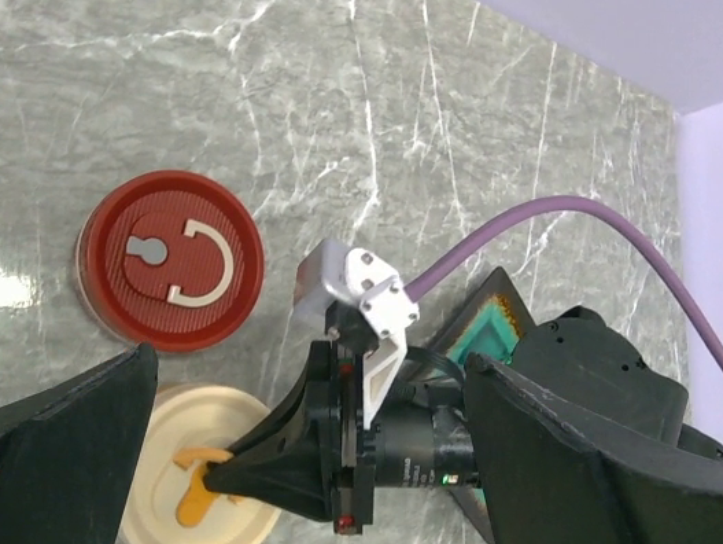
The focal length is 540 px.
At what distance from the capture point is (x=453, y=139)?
23.51 inches

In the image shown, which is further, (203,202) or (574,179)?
(574,179)

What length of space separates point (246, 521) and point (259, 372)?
0.398ft

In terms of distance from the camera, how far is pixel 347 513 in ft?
0.930

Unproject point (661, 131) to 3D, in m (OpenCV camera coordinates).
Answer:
(0.483, -0.226, 0.900)

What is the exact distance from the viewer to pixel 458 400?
0.278 meters

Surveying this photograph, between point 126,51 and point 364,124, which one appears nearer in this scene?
point 126,51

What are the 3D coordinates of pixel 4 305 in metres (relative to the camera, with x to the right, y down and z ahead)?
(-0.228, 0.021, 0.326)

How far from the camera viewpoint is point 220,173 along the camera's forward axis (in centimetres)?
42.7

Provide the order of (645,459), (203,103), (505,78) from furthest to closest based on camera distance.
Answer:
(505,78), (203,103), (645,459)

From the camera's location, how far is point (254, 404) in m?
0.352

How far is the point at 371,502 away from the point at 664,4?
70.1 cm

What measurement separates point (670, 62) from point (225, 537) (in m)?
0.852

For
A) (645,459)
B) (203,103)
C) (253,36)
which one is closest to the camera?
(645,459)

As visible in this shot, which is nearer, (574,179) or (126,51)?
(126,51)

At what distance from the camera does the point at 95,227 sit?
0.993ft

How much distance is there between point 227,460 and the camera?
0.304 metres

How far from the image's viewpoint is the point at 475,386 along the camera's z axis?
5.48 inches

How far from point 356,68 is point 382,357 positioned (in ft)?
1.213

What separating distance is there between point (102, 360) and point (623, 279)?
694 mm

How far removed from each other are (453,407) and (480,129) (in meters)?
0.429

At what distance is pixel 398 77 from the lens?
1.834 feet

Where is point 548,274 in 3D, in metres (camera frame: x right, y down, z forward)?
(0.228, 0.003, 0.673)
